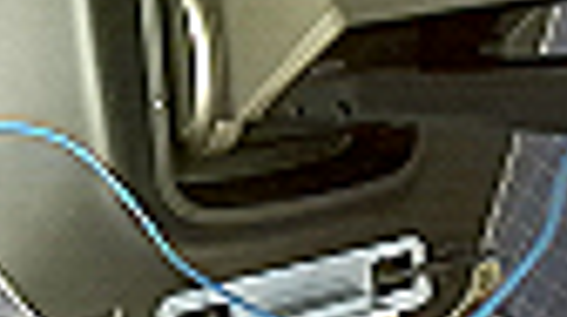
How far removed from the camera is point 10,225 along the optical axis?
352mm

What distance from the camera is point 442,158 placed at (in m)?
0.512

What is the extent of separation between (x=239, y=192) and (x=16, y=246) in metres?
0.154

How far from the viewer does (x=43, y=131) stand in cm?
35.0

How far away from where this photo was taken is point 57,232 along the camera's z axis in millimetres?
367

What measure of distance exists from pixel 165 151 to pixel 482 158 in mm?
286

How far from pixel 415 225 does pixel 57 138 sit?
0.289m

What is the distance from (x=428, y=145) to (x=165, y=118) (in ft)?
0.757

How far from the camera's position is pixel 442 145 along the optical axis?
0.511 m

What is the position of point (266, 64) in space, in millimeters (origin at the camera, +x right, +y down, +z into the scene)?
(-8, -45, 286)

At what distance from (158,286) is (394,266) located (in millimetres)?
189

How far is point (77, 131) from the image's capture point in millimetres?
368

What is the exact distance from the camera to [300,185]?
44.7cm

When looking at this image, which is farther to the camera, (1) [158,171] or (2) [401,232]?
(2) [401,232]

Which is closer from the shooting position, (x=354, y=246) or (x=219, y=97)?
(x=219, y=97)

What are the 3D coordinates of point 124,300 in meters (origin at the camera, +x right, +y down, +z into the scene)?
(-0.104, 0.093, 0.393)

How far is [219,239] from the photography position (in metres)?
0.420

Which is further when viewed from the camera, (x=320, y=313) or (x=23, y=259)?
(x=320, y=313)

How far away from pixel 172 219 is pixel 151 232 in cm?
3.0

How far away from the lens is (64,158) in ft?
1.197

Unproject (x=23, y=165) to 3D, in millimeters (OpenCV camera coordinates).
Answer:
(-159, 5, 353)
